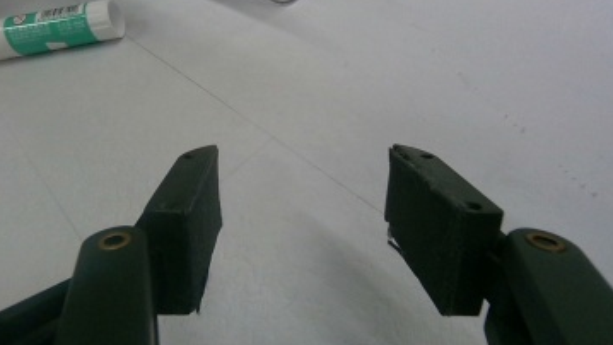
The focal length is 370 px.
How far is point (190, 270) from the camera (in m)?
0.075
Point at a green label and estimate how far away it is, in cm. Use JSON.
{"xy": [53, 29], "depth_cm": 23.8}
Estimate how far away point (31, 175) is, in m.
0.187
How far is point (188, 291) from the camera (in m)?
0.077
